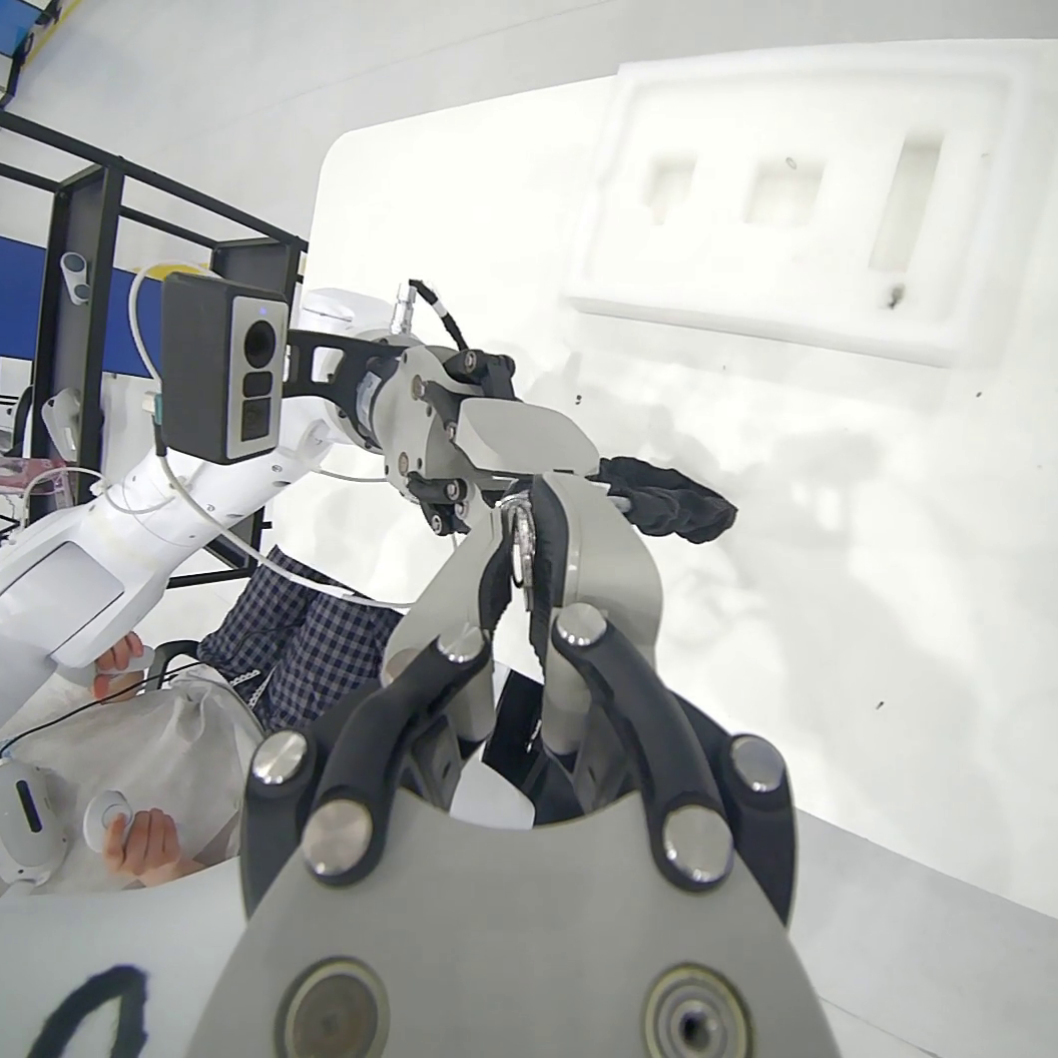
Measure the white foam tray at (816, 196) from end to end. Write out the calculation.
True span ≈ 30.6 cm
Edge pixels: (597, 153), (1005, 215)
Span in pixels = sqrt((1005 - 597)^2 + (215 - 153)^2) = 413 px
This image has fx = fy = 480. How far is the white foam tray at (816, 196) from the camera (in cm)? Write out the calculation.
Distance from the camera = focal length * true span / span in pixels = 480 * 30.6 / 413 = 35.6 cm
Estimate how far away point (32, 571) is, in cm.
35.0
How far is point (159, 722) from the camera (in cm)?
72.0
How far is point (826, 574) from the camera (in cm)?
36.7
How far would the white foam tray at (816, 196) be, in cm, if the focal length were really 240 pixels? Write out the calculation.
Distance from the camera = focal length * true span / span in pixels = 240 * 30.6 / 413 = 17.8 cm
